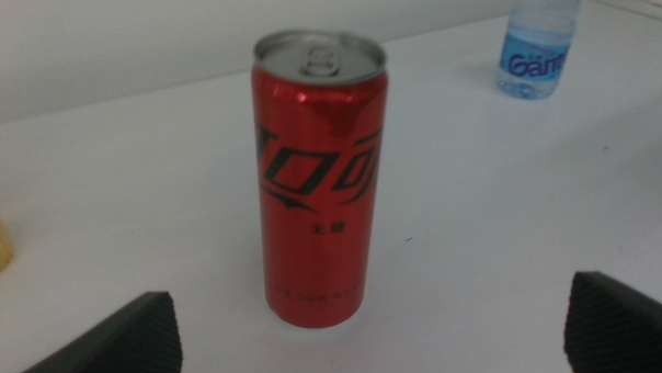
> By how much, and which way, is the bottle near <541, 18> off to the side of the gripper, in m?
0.179 to the right
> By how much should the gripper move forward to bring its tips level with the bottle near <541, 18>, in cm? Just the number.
40.1
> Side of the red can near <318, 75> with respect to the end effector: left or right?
left
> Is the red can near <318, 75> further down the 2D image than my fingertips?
no
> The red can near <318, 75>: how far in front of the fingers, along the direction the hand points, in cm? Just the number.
8.9
